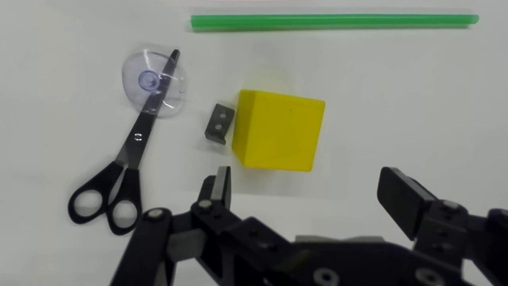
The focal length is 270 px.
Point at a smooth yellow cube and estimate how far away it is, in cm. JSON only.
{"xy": [279, 118], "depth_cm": 17.3}
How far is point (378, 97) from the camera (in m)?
0.244
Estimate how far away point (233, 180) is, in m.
0.229
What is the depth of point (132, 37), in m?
0.190
